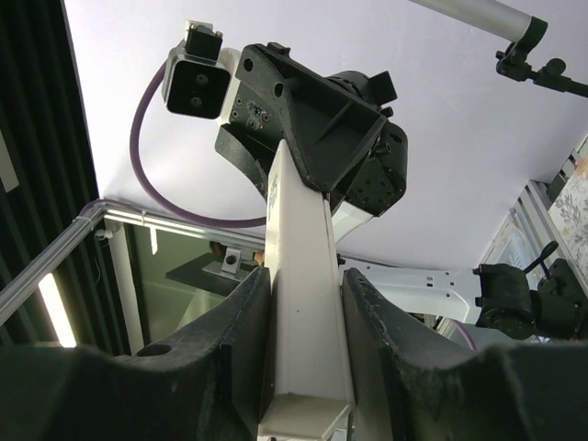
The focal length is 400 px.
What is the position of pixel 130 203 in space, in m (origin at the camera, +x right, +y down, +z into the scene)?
(-0.397, -0.041, 0.986)

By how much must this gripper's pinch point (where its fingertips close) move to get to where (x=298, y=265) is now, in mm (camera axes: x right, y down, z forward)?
(-4, -4, -2)

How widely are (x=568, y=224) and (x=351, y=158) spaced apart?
56.1 centimetres

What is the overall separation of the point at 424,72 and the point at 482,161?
211mm

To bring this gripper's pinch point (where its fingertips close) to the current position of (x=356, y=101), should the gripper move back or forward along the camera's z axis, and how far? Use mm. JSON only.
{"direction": "forward", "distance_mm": 94}

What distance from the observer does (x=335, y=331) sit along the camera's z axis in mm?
126

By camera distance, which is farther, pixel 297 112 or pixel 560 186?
pixel 560 186

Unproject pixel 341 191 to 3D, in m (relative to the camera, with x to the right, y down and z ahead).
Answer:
(0.033, -0.020, 0.271)

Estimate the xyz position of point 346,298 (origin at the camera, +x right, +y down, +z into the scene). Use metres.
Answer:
(0.016, 0.024, 0.122)

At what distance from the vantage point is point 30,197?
7.643ft

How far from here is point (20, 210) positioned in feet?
7.618

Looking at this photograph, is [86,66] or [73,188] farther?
[73,188]

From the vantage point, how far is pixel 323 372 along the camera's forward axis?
113 mm

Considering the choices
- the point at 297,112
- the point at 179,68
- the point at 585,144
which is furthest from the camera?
the point at 585,144

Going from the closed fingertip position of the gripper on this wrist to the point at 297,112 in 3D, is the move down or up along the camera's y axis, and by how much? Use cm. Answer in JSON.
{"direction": "up", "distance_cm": 8.3}

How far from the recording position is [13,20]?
193.5 centimetres

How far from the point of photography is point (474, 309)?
20.31 inches

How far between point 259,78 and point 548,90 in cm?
61.3

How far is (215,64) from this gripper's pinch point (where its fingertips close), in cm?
20.2

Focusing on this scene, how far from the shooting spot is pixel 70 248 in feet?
3.020

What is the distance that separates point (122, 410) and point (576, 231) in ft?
2.308

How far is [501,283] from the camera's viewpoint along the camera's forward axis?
520 millimetres

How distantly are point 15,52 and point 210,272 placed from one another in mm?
1865

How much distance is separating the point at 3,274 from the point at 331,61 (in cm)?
235.0

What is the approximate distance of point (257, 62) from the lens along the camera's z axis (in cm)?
24.7

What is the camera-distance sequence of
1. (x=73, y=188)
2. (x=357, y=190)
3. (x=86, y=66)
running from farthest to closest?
(x=73, y=188) → (x=86, y=66) → (x=357, y=190)

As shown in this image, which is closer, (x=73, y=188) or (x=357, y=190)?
(x=357, y=190)
